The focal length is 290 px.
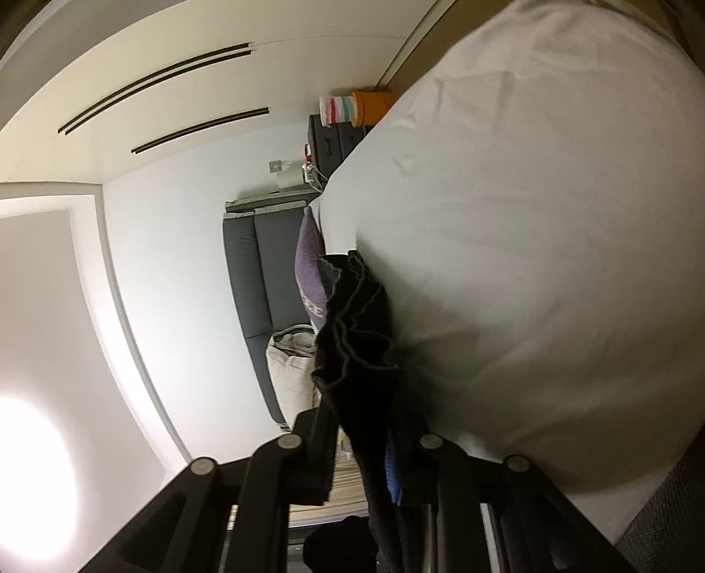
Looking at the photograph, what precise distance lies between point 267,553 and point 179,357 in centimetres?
279.0

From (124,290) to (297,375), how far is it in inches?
76.05

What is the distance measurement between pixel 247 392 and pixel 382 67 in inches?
105.93

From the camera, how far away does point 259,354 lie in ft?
7.25

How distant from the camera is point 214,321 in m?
2.24

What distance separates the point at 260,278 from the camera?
6.800 feet

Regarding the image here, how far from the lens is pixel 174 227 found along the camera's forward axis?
6.732ft

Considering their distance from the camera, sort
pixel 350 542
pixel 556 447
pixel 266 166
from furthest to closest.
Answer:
pixel 266 166 > pixel 350 542 > pixel 556 447

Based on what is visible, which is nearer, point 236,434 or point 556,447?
point 556,447

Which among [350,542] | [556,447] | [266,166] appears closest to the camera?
[556,447]

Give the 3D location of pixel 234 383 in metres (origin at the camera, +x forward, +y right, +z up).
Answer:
(2.368, -1.077, -0.868)

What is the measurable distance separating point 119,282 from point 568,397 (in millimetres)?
3001

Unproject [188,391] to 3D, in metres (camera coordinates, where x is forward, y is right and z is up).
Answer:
(2.333, -1.593, -0.974)

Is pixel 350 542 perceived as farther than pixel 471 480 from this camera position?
Yes

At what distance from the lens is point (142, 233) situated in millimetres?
2018

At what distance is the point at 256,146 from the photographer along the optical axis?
2012 mm

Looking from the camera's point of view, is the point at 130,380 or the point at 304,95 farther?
the point at 130,380

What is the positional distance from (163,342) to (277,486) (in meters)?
2.81

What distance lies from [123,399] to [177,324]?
1.23 meters

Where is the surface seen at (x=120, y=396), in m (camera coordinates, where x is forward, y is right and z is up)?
(2.171, -2.471, -1.094)

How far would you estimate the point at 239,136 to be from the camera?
1.98 m

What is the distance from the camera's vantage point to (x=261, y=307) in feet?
6.96

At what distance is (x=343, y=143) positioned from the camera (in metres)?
1.68
